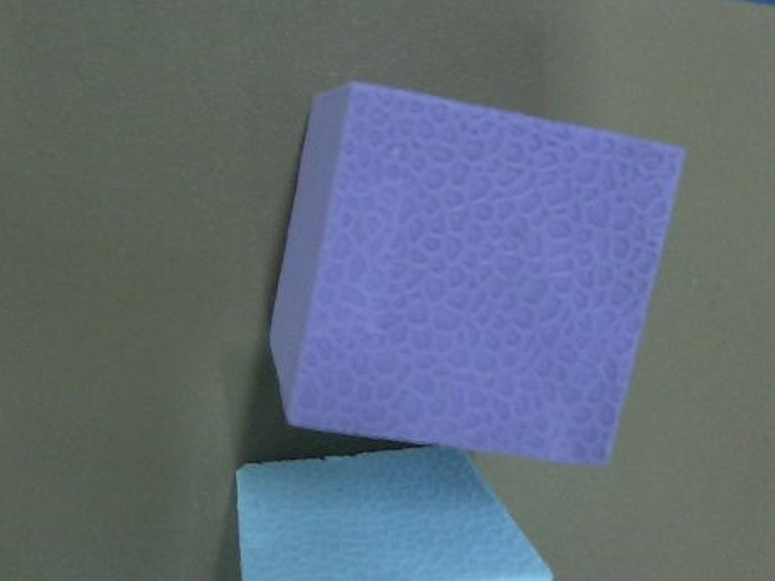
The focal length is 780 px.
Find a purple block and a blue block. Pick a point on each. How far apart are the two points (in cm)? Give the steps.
Purple block: pixel (479, 297), depth ≈ 13.5 cm
Blue block: pixel (378, 566), depth ≈ 15.1 cm
Offset across the image ≈ 5.6 cm
Depth offset = 15.1 - 13.5 = 1.6 cm
Straight-line distance = √(offset across the image² + depth offset²) = √(5.6² + 1.6²) = 5.8 cm
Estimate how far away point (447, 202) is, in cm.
13.2
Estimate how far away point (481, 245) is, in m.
0.134
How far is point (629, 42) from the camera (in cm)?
19.2
